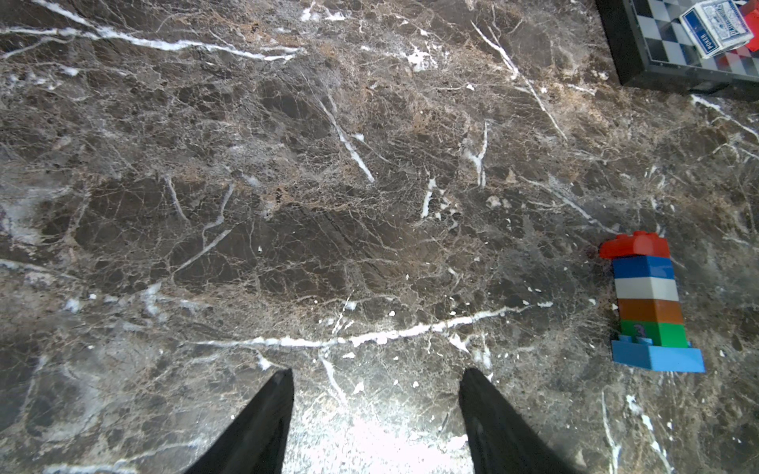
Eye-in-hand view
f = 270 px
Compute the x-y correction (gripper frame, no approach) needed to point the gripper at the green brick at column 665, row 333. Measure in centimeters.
right: 26.3 cm, down: 9.8 cm

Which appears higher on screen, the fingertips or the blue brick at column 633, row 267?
the blue brick at column 633, row 267

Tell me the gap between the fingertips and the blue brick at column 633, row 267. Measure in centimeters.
30.8 cm

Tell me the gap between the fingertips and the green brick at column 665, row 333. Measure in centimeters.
30.2 cm

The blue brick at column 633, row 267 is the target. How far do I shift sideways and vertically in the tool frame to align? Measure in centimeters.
right: 25.8 cm, down: 6.2 cm

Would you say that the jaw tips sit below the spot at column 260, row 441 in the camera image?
no

